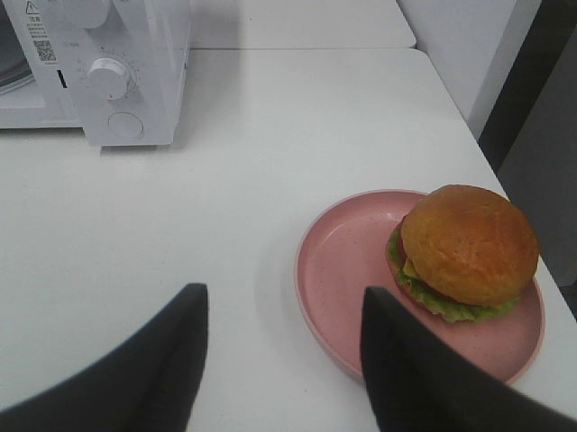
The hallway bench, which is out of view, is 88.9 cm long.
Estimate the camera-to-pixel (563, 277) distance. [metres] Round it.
About 1.06 metres.
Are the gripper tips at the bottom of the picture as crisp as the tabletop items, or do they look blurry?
The gripper tips look dark and blurry compared with the items on the table.
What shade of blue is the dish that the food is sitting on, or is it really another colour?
Pink
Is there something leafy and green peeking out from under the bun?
Yes
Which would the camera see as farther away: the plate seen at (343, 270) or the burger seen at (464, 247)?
The plate.
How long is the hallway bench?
The hallway bench is 88.9 cm long.
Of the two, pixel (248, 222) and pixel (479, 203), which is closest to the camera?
Pixel (479, 203).
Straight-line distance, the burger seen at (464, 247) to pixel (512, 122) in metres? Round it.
About 0.94 metres.
